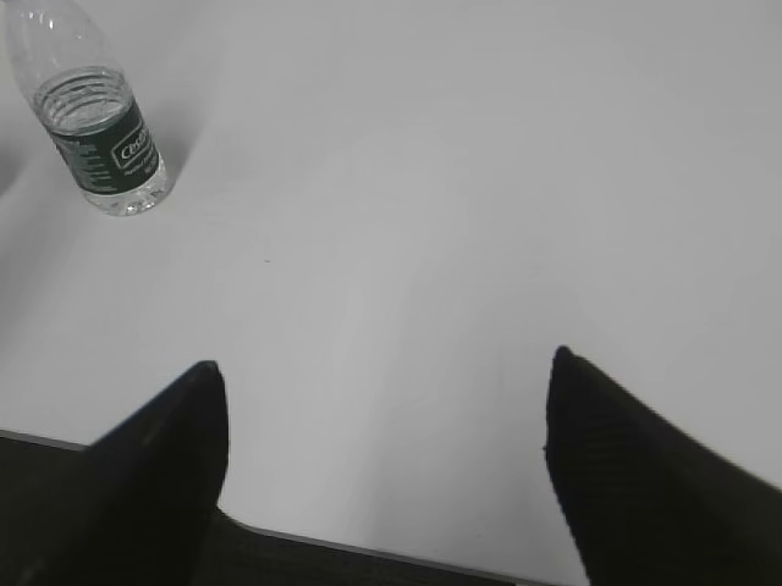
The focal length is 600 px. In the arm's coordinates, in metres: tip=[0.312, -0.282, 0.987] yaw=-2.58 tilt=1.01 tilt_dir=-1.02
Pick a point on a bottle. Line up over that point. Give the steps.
Bottle: pixel (71, 82)
Spot straight below the gripper: (376, 558)
Gap right in the image: about -0.176 m
Gap up in the image: about 0.241 m
Image right, in the arm's axes = (cos(yaw), sin(yaw)) = (cos(-2.58), sin(-2.58)) = (-0.846, -0.533)
Image up, in the arm's axes = (-sin(yaw), cos(yaw)) = (0.533, -0.846)
Move = gap right * image right + gap up * image up = -0.176 * (-0.846, -0.533) + 0.241 * (0.533, -0.846) = (0.277, -0.110) m
New position = tip + move = (0.312, -0.282) + (0.277, -0.110) = (0.589, -0.392) m
Length of the move = sqrt(0.277^2 + (-0.110)^2) = 0.298 m
Lined up before the move (within 0.02 m)? 0.298 >= 0.02, so no
